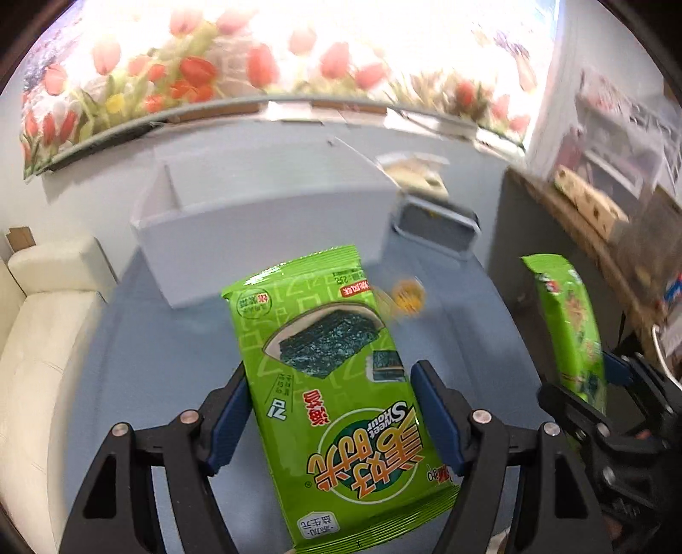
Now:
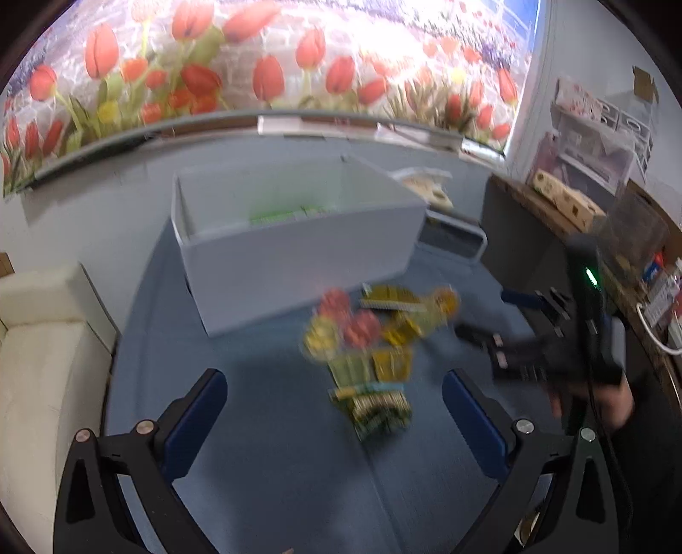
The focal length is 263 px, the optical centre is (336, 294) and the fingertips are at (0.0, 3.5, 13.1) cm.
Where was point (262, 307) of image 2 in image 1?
[219, 283]
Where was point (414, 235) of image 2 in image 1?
[384, 220]
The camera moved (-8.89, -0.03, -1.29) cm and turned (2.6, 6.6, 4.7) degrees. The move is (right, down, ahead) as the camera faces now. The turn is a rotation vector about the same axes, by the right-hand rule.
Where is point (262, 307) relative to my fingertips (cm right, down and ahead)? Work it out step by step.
Same point in image 1: (219, 283)
Lens distortion: too large to triangulate
Depth by eye ~ 27.6 cm
Right of the camera ~ -8.0 cm
Down from the camera ~ 1.3 cm
Offset = (right, down, depth) - fingertips = (-8.0, 1.3, 27.6) - (0.0, 3.5, 13.1) = (-8.0, -2.2, 14.5) cm
Between the fingers? no
